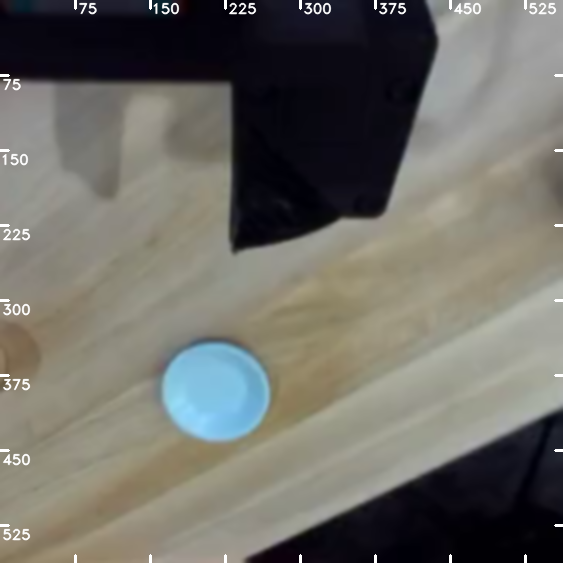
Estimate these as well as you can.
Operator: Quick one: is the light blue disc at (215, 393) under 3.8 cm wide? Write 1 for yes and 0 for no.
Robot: 0
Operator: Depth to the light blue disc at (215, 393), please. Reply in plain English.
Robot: That's 42.9 cm.
